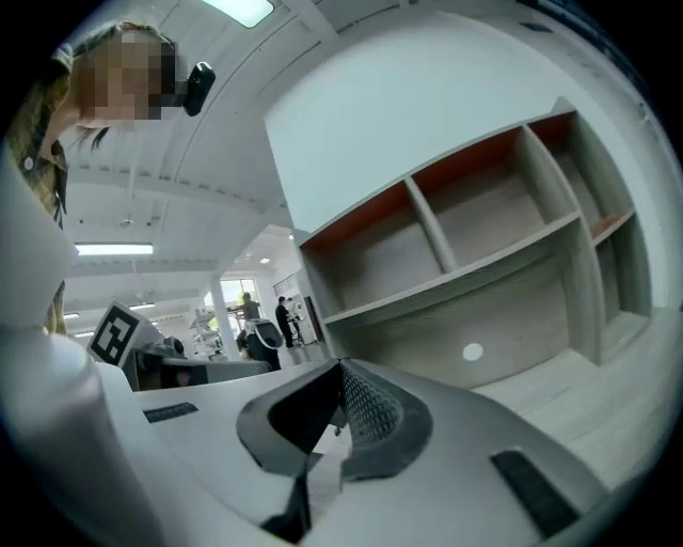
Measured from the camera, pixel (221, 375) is 11.0 cm away.
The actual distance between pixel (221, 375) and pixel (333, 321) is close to 28.1 cm.
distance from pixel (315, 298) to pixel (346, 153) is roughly 50.2 cm
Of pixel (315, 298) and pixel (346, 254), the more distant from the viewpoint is pixel (346, 254).
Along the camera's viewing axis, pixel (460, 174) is 30.6 cm out.
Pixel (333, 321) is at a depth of 37.7 cm.
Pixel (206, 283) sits 335.8 cm from the camera.
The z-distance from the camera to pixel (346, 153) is 47.8 cm.
